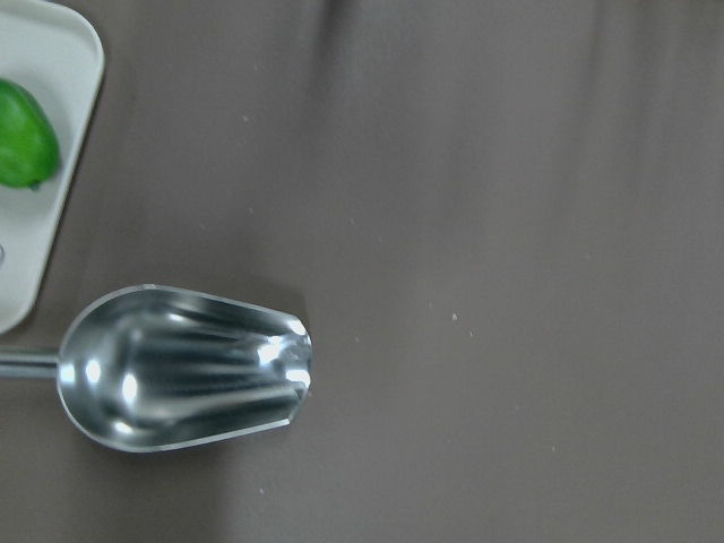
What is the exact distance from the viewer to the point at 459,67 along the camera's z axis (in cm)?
38.0

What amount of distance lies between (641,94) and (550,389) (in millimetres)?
234

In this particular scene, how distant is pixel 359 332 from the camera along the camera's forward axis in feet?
1.194

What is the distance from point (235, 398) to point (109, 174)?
6.70 inches

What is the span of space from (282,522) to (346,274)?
17.3 centimetres

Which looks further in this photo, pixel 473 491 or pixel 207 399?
pixel 473 491

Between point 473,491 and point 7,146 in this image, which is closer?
point 7,146

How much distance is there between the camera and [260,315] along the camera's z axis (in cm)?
34.0

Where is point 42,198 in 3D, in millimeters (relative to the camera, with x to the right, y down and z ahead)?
(-208, -46, 338)

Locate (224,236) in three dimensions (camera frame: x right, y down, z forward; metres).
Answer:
(-0.094, -0.022, 0.355)

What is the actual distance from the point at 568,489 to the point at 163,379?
0.292 metres

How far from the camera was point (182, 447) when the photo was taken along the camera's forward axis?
0.326 m

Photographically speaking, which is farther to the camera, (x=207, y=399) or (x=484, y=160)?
(x=484, y=160)

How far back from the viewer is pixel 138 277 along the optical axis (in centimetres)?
34.7

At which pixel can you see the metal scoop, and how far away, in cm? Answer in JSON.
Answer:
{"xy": [187, 369], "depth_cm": 33.1}

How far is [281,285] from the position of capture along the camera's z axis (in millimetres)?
358

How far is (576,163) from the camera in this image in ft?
1.273

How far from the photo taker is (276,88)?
36.3 cm
